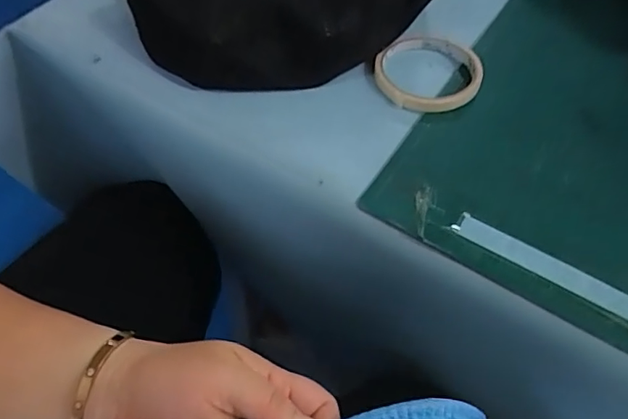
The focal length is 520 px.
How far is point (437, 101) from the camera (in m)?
0.430
